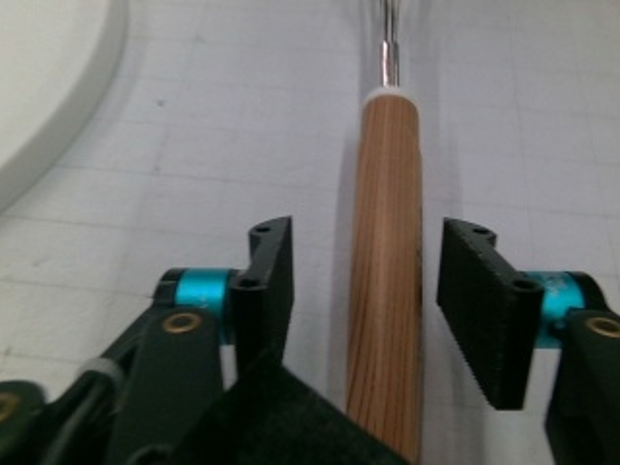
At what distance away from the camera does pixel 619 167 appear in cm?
13.3

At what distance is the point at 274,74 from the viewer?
0.153 metres

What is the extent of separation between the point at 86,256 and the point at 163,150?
0.041 metres

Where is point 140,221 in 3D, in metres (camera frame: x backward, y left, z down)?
(-0.130, 0.052, -0.003)

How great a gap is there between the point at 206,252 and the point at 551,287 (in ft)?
0.296

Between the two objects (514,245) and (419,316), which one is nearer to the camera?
(419,316)

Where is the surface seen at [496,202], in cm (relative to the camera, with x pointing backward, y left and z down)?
(-12.9, -5.9, -0.9)

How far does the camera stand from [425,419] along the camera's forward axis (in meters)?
0.105

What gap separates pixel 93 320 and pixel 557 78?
0.173 m

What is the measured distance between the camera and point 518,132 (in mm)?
140

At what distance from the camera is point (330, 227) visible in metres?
0.128

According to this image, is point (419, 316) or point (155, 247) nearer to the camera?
point (419, 316)

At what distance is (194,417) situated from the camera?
48 mm

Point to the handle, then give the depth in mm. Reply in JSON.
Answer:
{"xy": [388, 262], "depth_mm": 101}

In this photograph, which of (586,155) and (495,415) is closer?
(495,415)

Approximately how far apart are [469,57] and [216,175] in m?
0.103

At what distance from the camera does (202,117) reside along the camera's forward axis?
0.146 m

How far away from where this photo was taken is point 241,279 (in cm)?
7.4
